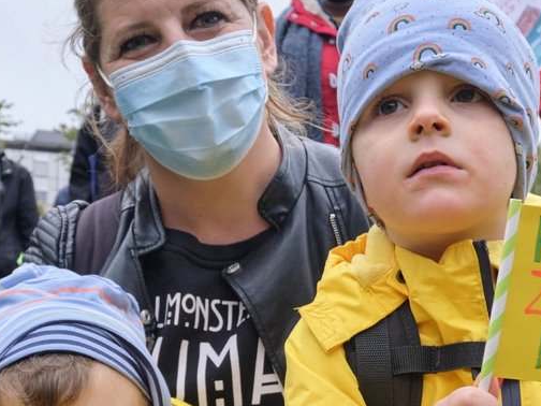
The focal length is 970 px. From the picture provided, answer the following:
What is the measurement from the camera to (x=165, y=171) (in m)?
2.12

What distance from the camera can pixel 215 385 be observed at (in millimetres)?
1857

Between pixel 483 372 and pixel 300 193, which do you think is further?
pixel 300 193

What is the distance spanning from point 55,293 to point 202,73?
591mm

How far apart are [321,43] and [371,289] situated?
232cm

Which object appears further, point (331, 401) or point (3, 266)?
point (3, 266)

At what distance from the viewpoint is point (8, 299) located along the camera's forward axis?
1.70 m

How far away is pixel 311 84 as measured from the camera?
3.68m

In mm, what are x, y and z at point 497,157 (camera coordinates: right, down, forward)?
(335, -66, 1510)

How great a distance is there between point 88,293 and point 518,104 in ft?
2.55

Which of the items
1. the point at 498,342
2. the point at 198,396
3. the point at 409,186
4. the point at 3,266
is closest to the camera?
the point at 498,342

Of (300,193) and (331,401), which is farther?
(300,193)

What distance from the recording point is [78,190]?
4362 mm

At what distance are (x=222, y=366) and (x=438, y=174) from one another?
0.64 metres

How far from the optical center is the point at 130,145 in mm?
2318

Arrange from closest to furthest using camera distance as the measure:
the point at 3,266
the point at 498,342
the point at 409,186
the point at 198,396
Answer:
1. the point at 498,342
2. the point at 409,186
3. the point at 198,396
4. the point at 3,266

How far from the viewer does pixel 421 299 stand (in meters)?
1.51

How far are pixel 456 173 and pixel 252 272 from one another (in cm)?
58

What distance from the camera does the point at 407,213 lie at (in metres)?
1.47

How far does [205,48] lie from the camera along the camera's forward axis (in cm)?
204

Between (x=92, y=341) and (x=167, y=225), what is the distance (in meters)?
0.54

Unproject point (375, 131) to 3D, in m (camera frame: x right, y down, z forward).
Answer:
(0.16, -0.11, 1.57)

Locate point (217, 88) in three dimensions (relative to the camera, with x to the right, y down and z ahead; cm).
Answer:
(-11, -24, 204)
